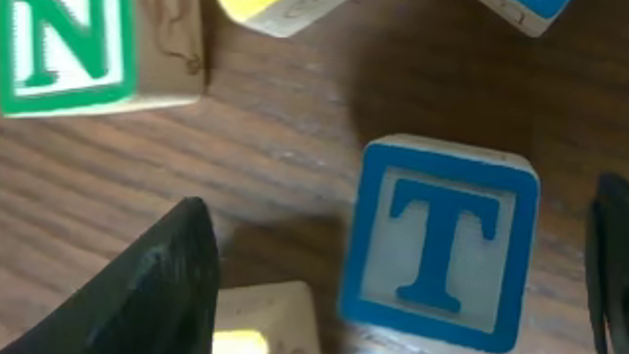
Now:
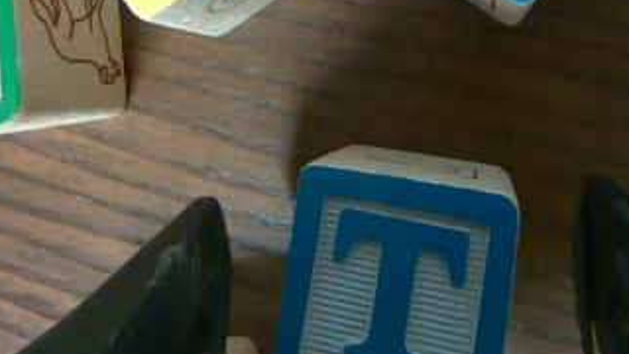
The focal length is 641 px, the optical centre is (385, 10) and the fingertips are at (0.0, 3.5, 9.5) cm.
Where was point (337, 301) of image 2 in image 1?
[392, 251]
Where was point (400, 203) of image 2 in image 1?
[444, 175]
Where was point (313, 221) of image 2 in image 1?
[375, 187]
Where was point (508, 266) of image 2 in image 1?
[529, 226]
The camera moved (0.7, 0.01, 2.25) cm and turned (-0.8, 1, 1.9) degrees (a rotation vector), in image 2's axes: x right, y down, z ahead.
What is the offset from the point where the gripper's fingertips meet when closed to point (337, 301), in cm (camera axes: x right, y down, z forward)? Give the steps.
Match in image 1: (392, 251)
Lens distortion: small
Without the rotation = (392, 251) rotated by (0.8, -1, -1.9) degrees = (389, 241)
Parallax in y = 241 - 301 = -60 px
Pixels from centre = 241 - 10 = 231 px
Depth = (focal length × move down - pixels from centre × move ahead) / parallax = (641 × 0.01 - 231 × 2.25) / (-60) = (6.41 - 519.75) / (-60) = -513.34 / (-60) = 8.6 cm
Right of the camera = (x - centre x) × depth / focal length = (337 - 385) × 8.6 / 641 = -0.6 cm
Down from the camera = (y - centre y) × depth / focal length = (301 - 10) × 8.6 / 641 = 3.9 cm
Offset = (right, down, depth) - fingertips = (-0.6, 3.9, 8.6) - (0.0, 3.5, 9.5) = (-0.6, 0.4, -0.9) cm
Would the fingertips close on that exact spot? yes
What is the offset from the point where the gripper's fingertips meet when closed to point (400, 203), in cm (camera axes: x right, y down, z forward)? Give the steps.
Match in image 1: (444, 175)
Lens distortion: small
Without the rotation = (444, 175) rotated by (0.8, -1, -1.9) degrees = (438, 163)
Parallax in y = 163 - 203 = -40 px
Pixels from centre = 163 - 10 = 153 px
Depth = (focal length × move down - pixels from centre × move ahead) / parallax = (641 × 0.01 - 153 × 2.25) / (-40) = (6.41 - 344.25) / (-40) = -337.84 / (-40) = 8.4 cm
Right of the camera = (x - centre x) × depth / focal length = (400 - 385) × 8.4 / 641 = 0.2 cm
Down from the camera = (y - centre y) × depth / focal length = (203 - 10) × 8.4 / 641 = 2.5 cm
Offset = (right, down, depth) - fingertips = (0.2, 2.5, 8.4) - (0.0, 3.5, 9.5) = (0.2, -1.0, -1.1) cm
Would the fingertips close on that exact spot? maybe
